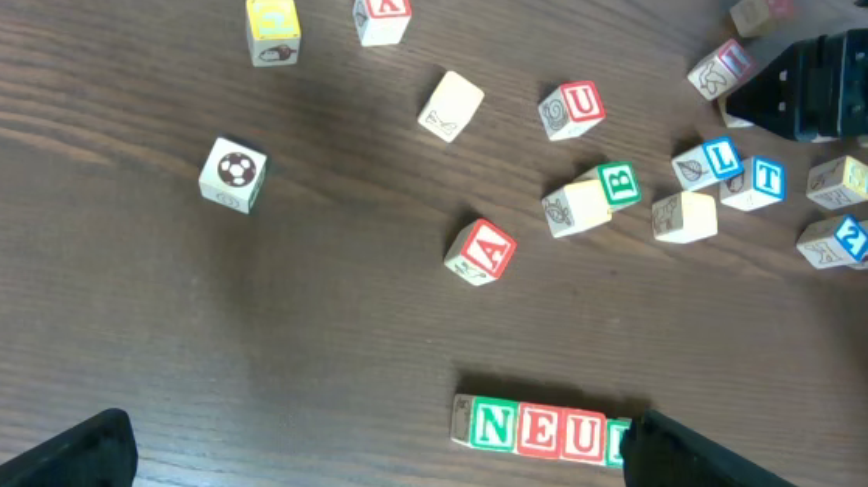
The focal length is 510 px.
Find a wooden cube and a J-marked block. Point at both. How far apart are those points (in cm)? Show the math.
Wooden cube: pixel (444, 115), depth: about 33.9 cm
J-marked block: pixel (683, 214), depth: about 36.0 cm
Offset in the image plane: about 18.7 cm
Depth offset = 36.0 - 33.9 = 2.1 cm
Distance = sqrt(offset in the image plane^2 + depth offset^2) = sqrt(18.7^2 + 2.1^2) = 18.8 cm
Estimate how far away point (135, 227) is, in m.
0.299
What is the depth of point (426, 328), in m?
0.329
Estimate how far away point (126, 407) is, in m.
0.279
